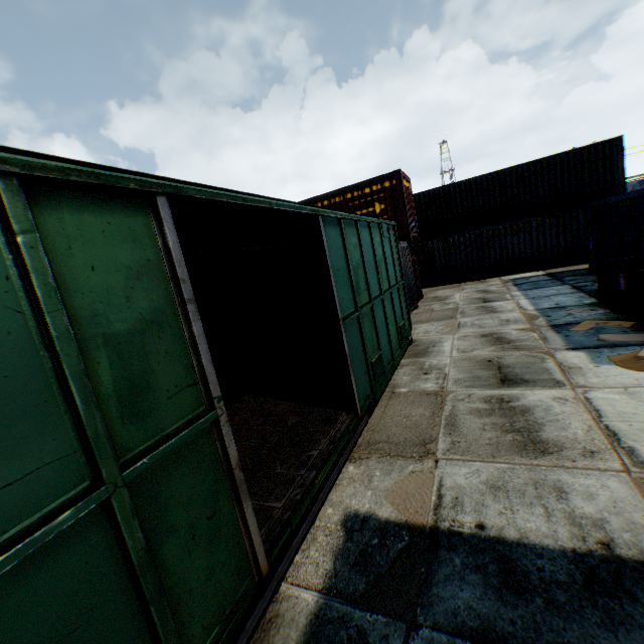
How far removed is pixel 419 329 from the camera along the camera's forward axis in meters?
10.8

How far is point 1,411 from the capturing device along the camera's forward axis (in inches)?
53.9

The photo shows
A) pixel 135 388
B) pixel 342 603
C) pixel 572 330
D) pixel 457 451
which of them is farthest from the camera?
pixel 572 330

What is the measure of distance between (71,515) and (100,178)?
5.64 ft

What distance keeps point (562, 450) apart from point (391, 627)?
113 inches

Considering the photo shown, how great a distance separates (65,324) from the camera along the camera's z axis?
1574mm

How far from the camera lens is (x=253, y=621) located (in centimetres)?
237

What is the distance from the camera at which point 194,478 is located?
220 centimetres

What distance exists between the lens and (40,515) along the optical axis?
1444 millimetres

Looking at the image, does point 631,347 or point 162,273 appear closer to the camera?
point 162,273

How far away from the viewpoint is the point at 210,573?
222 cm

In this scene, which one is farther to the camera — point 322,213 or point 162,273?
point 322,213

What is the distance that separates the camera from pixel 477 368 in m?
6.70

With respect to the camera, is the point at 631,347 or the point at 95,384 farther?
the point at 631,347

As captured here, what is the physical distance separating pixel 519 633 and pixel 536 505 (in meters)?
1.27

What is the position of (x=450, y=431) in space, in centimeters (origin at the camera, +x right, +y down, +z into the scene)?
(188, 160, 472)

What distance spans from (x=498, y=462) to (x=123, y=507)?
3919mm

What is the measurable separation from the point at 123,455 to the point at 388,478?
318 cm

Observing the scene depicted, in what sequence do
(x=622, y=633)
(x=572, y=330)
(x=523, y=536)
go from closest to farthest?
(x=622, y=633) → (x=523, y=536) → (x=572, y=330)

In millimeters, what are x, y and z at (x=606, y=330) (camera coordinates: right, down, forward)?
(6428, 193, 7281)

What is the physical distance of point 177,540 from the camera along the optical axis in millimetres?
2027

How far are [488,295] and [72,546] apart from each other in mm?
15324

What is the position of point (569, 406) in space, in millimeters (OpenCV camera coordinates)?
(3620, 1231, 4719)
